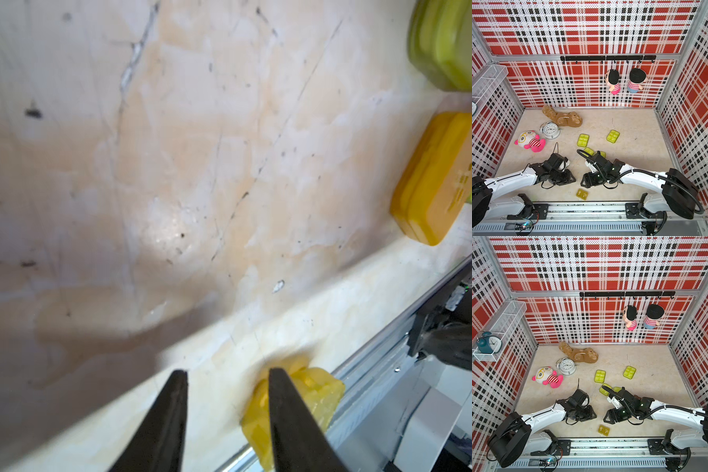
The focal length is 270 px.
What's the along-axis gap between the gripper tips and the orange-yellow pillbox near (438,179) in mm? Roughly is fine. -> 93 mm.
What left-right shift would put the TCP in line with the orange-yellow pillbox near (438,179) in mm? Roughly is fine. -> Right by 128 mm.
